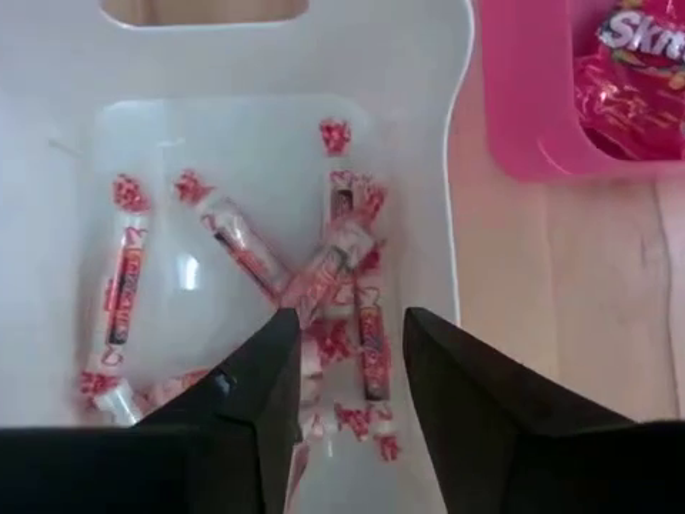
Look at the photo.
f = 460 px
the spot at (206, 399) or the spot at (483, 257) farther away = the spot at (483, 257)
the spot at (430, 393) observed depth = 9.1 centimeters
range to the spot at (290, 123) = 18.5 centimeters
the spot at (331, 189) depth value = 18.1 centimeters
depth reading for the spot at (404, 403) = 17.8 centimeters
